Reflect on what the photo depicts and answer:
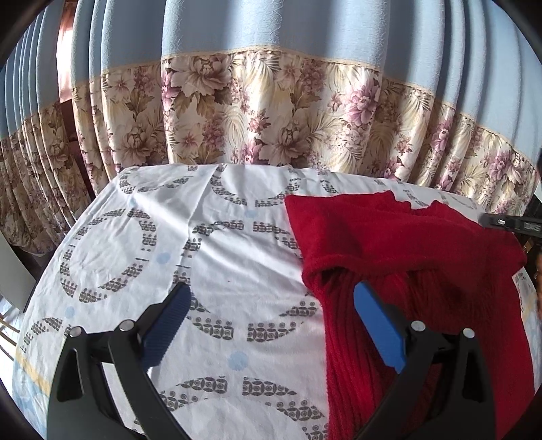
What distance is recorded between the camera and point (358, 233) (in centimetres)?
24.3

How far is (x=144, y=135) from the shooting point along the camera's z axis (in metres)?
0.523

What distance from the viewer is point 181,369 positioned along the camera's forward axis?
13.0 centimetres

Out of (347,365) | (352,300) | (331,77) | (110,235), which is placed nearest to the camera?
(347,365)

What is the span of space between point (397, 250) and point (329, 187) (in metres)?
0.176

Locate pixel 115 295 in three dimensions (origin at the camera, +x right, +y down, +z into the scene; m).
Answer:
(-0.169, 0.079, 0.168)

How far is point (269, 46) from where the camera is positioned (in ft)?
1.082

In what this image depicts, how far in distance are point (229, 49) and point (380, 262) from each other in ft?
1.874

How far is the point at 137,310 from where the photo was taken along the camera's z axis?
0.163m

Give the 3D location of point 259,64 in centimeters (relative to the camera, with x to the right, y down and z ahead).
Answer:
(-2.6, -35.1, 36.2)

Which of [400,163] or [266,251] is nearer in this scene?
[266,251]

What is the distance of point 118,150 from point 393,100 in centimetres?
83.8

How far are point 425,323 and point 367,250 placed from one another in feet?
0.371

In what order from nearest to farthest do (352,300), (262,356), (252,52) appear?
(262,356) < (352,300) < (252,52)

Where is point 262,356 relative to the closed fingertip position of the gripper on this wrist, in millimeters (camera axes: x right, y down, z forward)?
(-7, 78, 18)

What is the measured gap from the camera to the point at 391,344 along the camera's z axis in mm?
63

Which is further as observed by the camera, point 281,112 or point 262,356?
point 281,112

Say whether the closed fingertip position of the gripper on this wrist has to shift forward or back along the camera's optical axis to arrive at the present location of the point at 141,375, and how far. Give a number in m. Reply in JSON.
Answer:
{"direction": "back", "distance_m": 0.090}

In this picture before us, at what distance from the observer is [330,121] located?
1.609ft

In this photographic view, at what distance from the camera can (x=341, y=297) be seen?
0.173 m

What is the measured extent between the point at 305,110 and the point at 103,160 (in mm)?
659

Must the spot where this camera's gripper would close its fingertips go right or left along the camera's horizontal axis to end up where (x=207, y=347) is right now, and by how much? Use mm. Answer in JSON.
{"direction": "left", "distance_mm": 54}

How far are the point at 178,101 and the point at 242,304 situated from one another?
50.8 centimetres

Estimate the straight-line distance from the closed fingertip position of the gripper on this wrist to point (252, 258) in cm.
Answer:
10.1

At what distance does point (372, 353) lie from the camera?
0.130 metres

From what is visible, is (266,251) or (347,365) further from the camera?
(266,251)

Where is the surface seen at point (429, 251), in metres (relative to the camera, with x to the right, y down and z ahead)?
(0.199, 0.037, 0.206)
